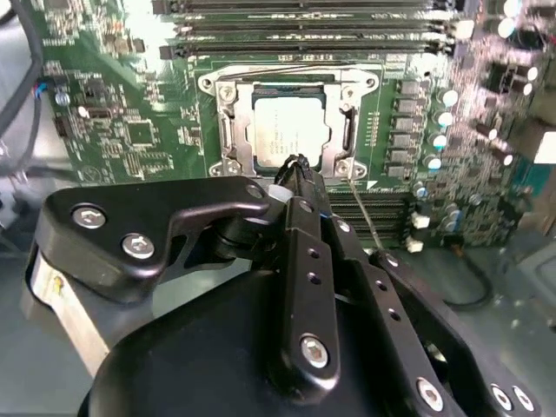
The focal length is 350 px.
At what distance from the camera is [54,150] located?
0.238m

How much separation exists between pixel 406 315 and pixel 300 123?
0.139 metres

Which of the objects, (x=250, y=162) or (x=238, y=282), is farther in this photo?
(x=250, y=162)

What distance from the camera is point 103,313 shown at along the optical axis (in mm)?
69

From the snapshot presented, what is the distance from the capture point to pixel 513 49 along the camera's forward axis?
18.7 centimetres

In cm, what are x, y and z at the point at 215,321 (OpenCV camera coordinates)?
(-1.2, 2.3, 7.0)

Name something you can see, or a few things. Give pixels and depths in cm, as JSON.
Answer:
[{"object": "cpu", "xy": [291, 130], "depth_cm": 20.5}, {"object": "socket", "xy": [241, 130], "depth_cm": 20.6}]

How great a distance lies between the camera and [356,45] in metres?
0.187

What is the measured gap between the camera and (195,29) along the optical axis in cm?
18.1

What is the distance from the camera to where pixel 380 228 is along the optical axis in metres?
0.246

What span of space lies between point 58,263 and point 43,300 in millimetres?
15

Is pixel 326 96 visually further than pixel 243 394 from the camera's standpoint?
Yes

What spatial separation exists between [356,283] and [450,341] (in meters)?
0.031

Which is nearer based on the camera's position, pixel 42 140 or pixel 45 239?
pixel 45 239

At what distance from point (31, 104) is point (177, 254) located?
0.198 metres

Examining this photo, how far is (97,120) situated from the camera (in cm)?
21.2

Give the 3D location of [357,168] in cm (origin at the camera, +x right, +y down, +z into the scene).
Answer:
(5.3, -2.4, 22.6)

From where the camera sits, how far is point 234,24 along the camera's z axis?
0.181 metres
